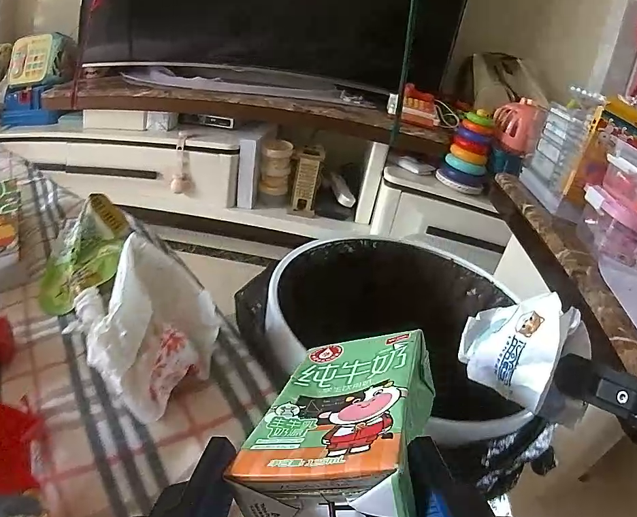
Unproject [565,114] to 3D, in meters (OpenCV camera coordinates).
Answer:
(0.470, -0.304, 0.684)

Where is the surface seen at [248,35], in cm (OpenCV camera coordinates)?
(-20.7, -68.3, 112.6)

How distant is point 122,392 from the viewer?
0.169 m

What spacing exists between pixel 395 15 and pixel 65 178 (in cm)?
110.5

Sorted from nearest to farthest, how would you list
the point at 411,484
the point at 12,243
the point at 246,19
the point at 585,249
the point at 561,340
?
the point at 411,484 → the point at 561,340 → the point at 12,243 → the point at 585,249 → the point at 246,19

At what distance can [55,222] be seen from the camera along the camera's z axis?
33.3cm

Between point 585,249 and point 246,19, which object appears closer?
point 585,249

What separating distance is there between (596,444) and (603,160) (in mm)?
472

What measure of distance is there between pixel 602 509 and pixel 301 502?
0.784 m

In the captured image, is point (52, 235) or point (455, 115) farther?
point (455, 115)

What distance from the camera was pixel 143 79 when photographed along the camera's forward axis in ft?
3.854

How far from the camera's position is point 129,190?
117.9 cm

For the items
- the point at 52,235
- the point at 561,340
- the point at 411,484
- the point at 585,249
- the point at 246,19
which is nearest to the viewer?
the point at 411,484

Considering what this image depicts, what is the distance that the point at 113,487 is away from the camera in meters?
0.153

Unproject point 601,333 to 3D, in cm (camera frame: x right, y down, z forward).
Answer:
(35.9, 7.8, 43.8)

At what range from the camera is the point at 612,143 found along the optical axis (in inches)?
22.70

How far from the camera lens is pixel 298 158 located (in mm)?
1184

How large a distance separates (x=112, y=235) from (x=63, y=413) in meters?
0.160

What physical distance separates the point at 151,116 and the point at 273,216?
0.483 meters

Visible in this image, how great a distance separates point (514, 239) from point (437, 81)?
1.809ft

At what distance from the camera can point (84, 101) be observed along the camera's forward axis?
3.524 feet

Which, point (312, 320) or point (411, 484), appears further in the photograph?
point (312, 320)

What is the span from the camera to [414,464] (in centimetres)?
8.9
